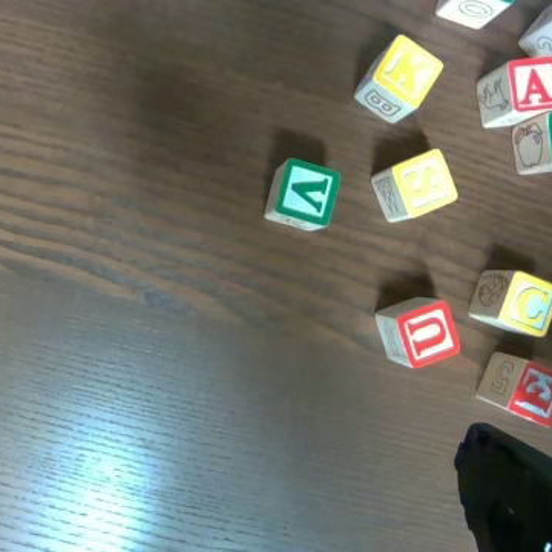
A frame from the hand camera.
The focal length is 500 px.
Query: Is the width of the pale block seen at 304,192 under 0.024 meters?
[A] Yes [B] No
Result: [B] No
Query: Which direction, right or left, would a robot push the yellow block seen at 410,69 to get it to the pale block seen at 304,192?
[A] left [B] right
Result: [A] left
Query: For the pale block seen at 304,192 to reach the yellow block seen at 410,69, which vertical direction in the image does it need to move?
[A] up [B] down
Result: [A] up
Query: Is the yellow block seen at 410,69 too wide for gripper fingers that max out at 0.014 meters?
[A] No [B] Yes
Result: [B] Yes
